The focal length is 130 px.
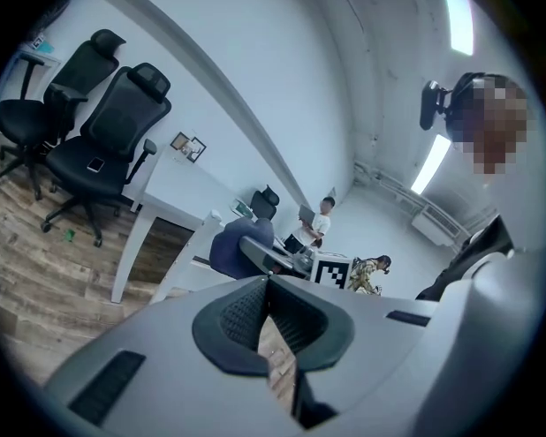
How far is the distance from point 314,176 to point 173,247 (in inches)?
86.90

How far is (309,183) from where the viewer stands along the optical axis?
7.087ft

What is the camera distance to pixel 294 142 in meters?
1.50

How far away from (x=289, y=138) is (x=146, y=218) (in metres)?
1.56

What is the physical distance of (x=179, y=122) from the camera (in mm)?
826

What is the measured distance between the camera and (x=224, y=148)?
1.21 m

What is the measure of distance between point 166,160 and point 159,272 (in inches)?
32.07

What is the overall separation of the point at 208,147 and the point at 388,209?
3.82 m

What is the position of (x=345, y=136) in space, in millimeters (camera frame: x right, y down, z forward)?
(1318, -1462, 2000)

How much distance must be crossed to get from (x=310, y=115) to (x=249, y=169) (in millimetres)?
1035

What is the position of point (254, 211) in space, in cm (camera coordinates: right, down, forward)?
(-21.8, -8.5, 159.1)

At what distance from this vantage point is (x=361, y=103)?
1451mm

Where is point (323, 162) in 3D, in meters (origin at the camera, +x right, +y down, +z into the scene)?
(0.856, -0.929, 2.066)

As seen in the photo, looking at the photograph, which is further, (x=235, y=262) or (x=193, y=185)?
(x=193, y=185)

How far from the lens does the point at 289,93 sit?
3.479 feet

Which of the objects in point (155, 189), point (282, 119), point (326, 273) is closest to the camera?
point (326, 273)

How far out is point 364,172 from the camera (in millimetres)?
2719

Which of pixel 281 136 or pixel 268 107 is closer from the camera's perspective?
pixel 268 107

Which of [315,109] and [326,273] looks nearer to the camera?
[326,273]

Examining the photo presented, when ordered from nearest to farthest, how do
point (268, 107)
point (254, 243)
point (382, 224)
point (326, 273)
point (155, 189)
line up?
1. point (326, 273)
2. point (254, 243)
3. point (155, 189)
4. point (268, 107)
5. point (382, 224)

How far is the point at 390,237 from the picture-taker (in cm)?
250.3

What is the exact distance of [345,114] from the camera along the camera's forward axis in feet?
5.50

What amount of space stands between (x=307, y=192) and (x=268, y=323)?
201.8cm
